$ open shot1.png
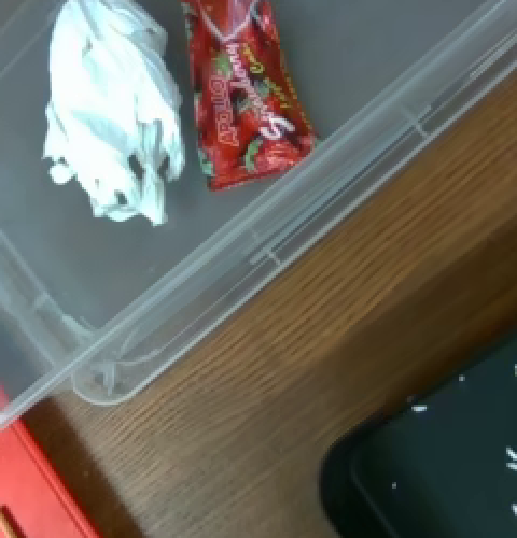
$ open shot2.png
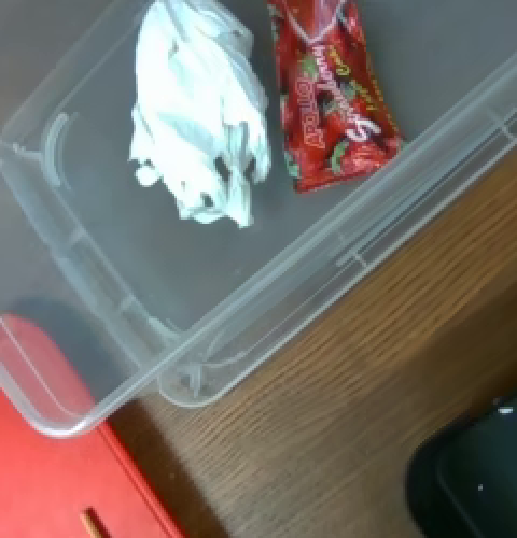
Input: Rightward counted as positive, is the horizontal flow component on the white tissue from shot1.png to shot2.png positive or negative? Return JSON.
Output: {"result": "positive"}
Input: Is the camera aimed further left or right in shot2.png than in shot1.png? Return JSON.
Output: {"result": "left"}
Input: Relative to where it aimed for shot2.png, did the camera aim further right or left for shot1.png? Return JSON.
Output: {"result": "right"}
